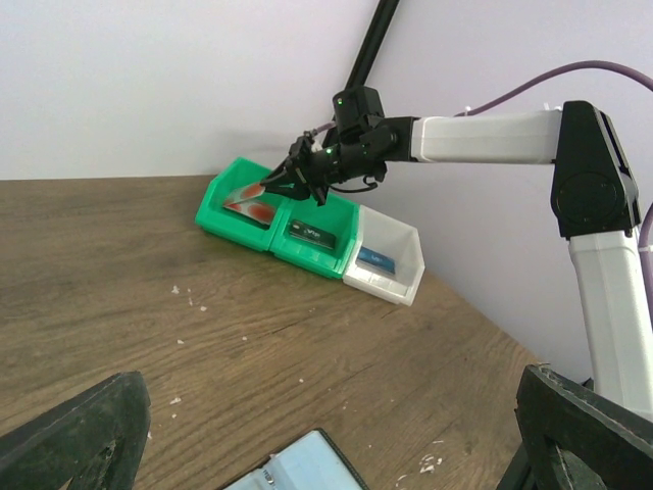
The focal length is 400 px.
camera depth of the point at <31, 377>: 35.4 cm
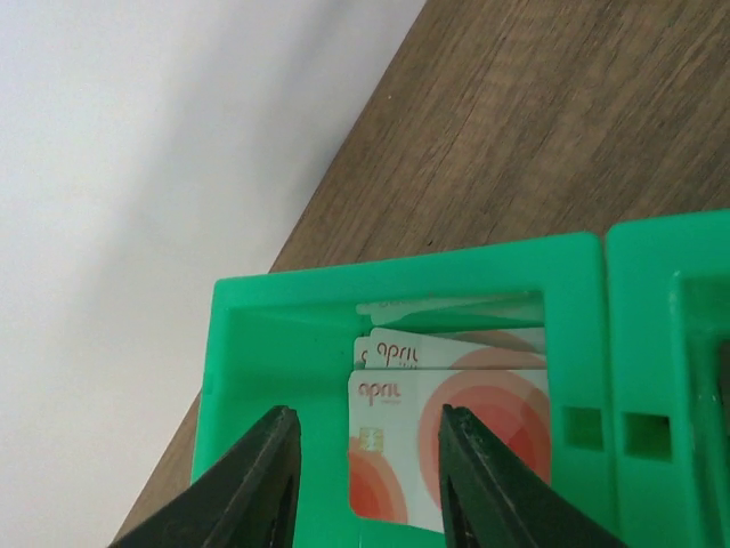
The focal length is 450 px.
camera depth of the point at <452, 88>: 20.7 cm
